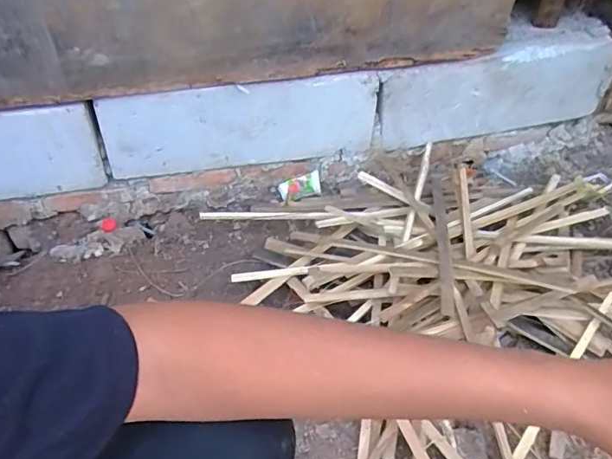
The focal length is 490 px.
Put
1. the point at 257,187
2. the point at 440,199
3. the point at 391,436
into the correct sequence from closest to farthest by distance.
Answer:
1. the point at 391,436
2. the point at 440,199
3. the point at 257,187

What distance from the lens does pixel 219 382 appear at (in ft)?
0.897

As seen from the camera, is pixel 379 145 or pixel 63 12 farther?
pixel 379 145

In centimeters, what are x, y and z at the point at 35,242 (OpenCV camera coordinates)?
(-63.1, 3.1, 114.2)

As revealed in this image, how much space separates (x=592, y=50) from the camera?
1.189 m

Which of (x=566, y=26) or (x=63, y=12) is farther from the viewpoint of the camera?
(x=566, y=26)

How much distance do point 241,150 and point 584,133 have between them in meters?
0.932

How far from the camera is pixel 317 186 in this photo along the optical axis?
1157 millimetres

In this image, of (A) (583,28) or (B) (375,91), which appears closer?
(B) (375,91)

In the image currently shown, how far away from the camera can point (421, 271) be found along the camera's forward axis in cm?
80.2

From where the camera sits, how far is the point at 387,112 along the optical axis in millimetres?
1149

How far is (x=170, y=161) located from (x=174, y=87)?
7.15 inches

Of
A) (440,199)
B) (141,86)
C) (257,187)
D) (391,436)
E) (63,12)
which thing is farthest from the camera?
(257,187)

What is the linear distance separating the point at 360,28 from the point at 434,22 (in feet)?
0.524

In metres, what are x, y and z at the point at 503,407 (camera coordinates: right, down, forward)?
(0.111, 0.100, 0.271)

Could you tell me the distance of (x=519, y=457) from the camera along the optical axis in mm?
748

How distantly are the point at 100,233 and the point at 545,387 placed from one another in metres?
1.031

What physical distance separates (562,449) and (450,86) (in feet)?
2.565

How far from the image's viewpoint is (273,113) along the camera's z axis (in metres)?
1.087

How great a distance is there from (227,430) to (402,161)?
1.035 meters

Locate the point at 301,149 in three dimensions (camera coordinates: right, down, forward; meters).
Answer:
(-0.010, -0.191, 1.168)

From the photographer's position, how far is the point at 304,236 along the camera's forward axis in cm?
103.2

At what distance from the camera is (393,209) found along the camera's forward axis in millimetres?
1082
